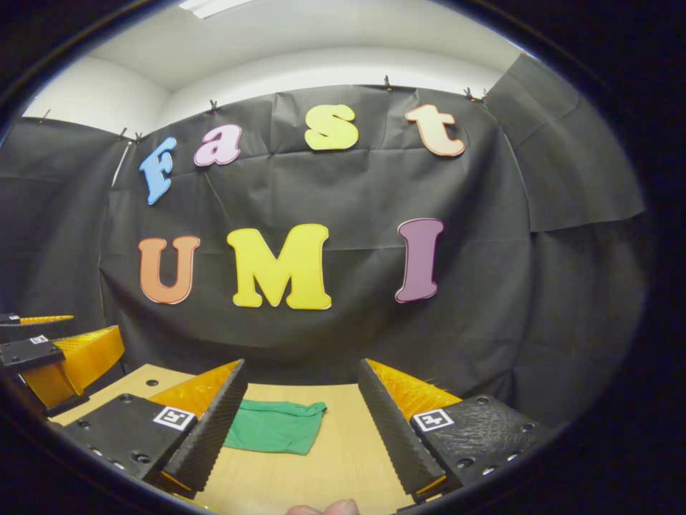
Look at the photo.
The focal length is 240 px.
> How far is the spot at column 282, row 363 located from the spot at column 300, row 369 (inches)? Reply in plain English.
Straight-line distance, the spot at column 282, row 363 to the spot at column 300, row 369: 2.9 inches.
> I'd like the distance from the camera to the spot at column 300, row 369. I need it in inches. Use a full sentence.
The depth at the spot at column 300, row 369 is 29.9 inches.
> Compute the depth of the spot at column 145, row 185 in camera coordinates. I need it in inches. Use a full sentence.
In this image, the depth of the spot at column 145, row 185 is roughly 29.8 inches.
> What's the camera's distance to the spot at column 201, row 271 (inches)? Use a full sentence.
Seen from the camera, the spot at column 201, row 271 lies at a depth of 29.2 inches.
